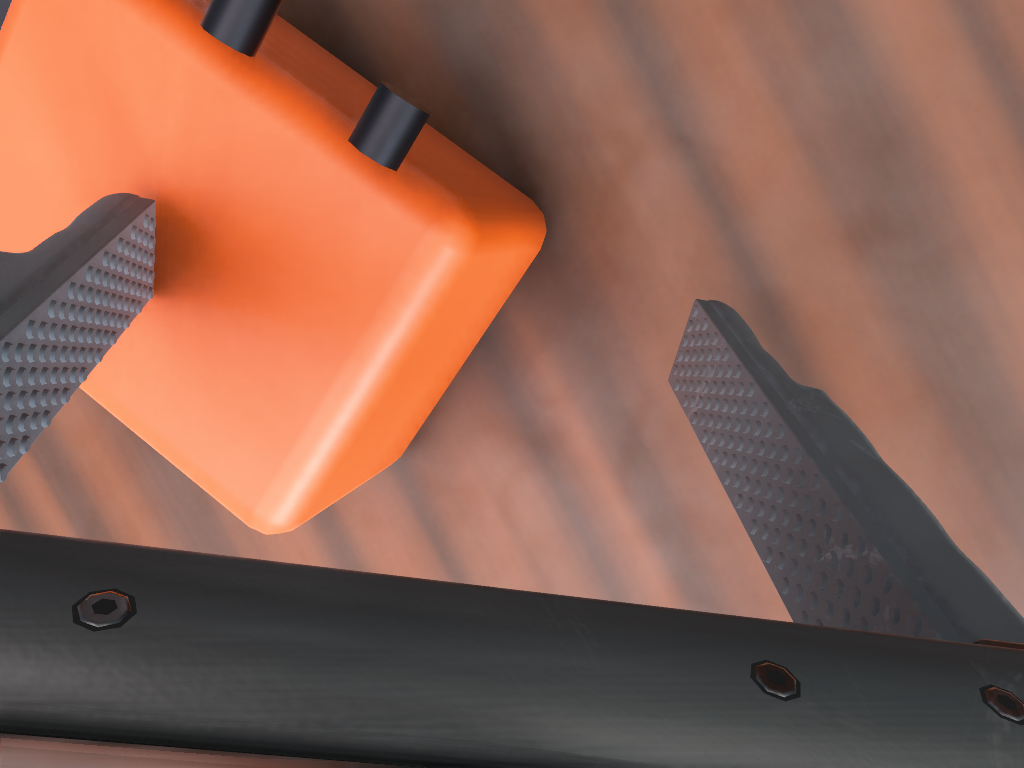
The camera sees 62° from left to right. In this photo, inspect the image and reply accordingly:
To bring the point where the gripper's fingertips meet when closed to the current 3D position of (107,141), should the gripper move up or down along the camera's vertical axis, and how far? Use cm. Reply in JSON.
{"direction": "up", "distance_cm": 3.5}

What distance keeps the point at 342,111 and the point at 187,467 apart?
0.094 m

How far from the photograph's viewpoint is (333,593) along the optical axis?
0.075 m

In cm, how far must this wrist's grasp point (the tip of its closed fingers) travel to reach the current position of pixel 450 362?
3.7

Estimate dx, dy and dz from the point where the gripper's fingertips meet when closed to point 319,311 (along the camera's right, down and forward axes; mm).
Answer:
(-24, 5, -16)

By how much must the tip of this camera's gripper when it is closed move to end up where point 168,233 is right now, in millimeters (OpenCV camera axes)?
(-60, -14, -9)

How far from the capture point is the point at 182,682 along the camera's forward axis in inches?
2.50

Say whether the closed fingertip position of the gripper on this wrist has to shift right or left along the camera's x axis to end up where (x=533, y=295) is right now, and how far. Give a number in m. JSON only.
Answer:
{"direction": "right", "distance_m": 0.026}

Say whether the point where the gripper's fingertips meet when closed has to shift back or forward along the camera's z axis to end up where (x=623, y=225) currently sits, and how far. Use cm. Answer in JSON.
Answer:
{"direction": "forward", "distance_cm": 4.0}

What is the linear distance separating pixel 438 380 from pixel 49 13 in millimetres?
129

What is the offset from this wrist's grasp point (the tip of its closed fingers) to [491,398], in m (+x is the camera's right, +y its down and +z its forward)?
(0.013, 0.026, 0.062)

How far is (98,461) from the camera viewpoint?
31.6 centimetres

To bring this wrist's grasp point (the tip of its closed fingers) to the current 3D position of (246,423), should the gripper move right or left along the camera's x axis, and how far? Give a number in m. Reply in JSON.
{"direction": "left", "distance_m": 0.043}

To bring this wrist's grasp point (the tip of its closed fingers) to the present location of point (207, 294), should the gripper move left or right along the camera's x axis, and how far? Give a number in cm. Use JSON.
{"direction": "left", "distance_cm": 5.1}

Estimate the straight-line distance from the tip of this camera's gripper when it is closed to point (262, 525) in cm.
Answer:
7.0

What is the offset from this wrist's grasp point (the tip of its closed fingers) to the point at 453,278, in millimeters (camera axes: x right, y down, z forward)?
(7, -2, -19)

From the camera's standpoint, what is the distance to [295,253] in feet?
0.619

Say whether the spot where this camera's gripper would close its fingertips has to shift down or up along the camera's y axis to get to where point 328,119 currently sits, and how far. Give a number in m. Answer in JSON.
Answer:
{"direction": "up", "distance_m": 0.036}

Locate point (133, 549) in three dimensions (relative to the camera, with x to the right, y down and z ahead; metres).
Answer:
(-0.034, 0.015, 0.075)

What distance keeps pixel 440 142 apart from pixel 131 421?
10.9 cm
